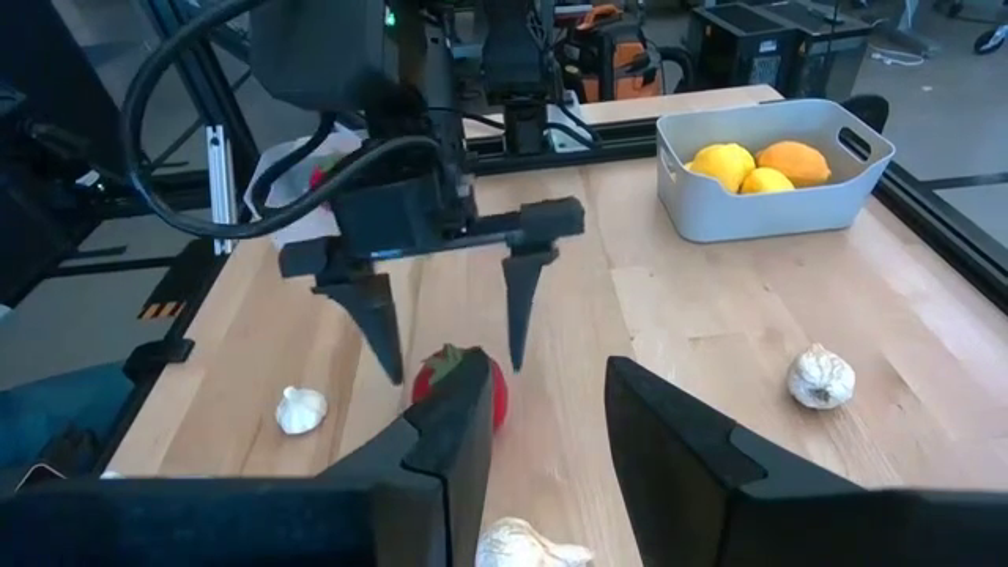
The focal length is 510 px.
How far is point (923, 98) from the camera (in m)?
2.50
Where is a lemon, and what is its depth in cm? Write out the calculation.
Location: (764, 180)
Opposite edges: (744, 180), (788, 180)
Apparent size = 788 - 744 = 44 px
Physical size: about 4.2 cm
Depth = focal length * physical size / apparent size = 510 * 4.2 / 44 = 48.7 cm
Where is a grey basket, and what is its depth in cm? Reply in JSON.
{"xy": [715, 214], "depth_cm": 48.9}
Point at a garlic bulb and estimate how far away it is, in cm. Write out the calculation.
Location: (821, 380)
Opposite edges: (800, 402), (841, 360)
Apparent size = sqrt((841 - 800)^2 + (402 - 360)^2) = 59 px
Physical size: about 3.9 cm
Depth = focal length * physical size / apparent size = 510 * 3.9 / 59 = 33.7 cm
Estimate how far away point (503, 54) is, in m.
0.55
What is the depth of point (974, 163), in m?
2.03
